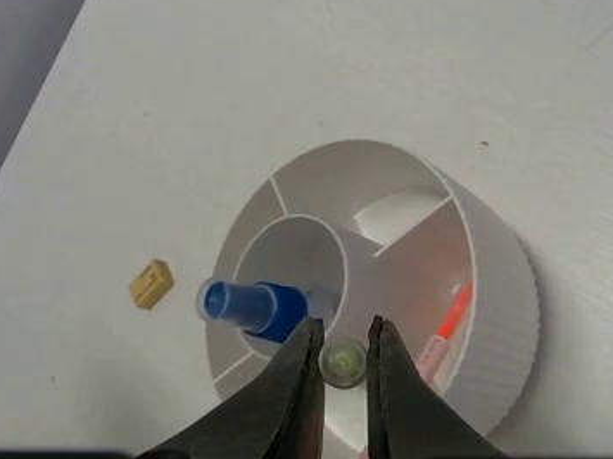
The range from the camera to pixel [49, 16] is 74.9 cm.
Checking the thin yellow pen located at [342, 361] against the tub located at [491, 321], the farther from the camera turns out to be the tub.
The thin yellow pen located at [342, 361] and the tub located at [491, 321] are 14.5 cm apart.
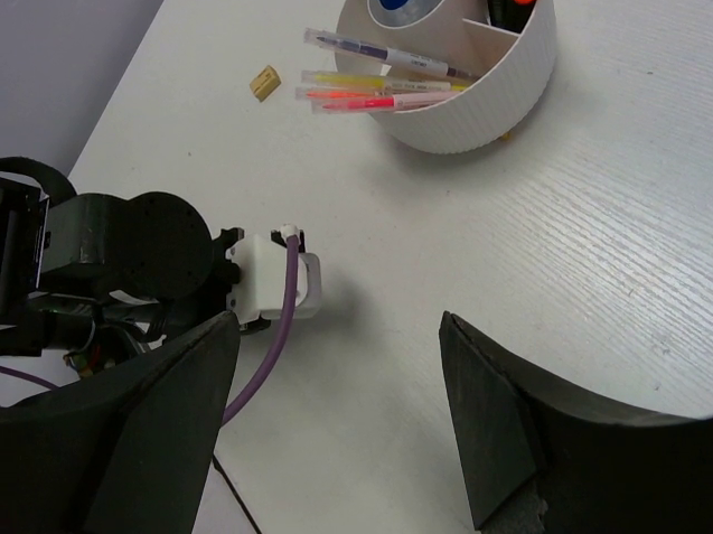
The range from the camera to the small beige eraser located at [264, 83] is 49.0 cm.
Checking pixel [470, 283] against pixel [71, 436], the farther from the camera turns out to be pixel [470, 283].
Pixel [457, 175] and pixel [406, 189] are 4.5 cm apart.
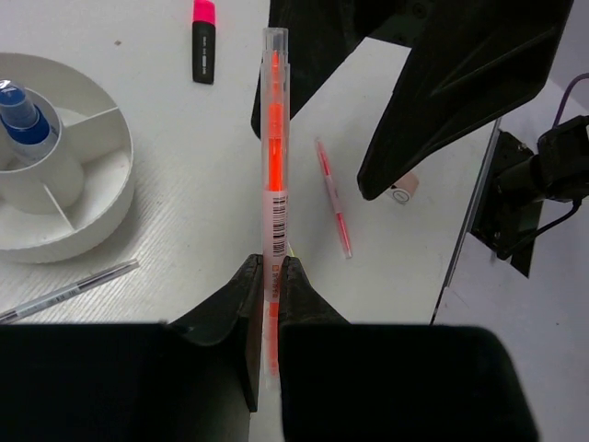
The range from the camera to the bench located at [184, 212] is 37.1 cm.
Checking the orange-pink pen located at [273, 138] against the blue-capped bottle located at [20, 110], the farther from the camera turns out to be the blue-capped bottle.
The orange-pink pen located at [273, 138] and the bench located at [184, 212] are 26.7 cm apart.
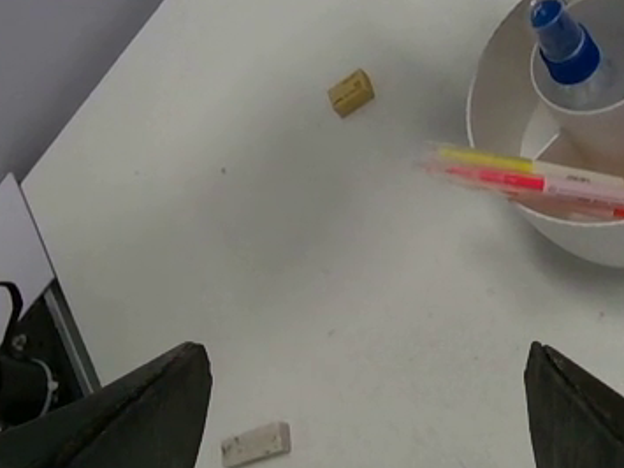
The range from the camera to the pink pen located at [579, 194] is 31.0 cm.
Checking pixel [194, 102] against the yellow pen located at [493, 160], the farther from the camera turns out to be pixel [194, 102].
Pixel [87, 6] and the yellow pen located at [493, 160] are 59.9 cm apart.
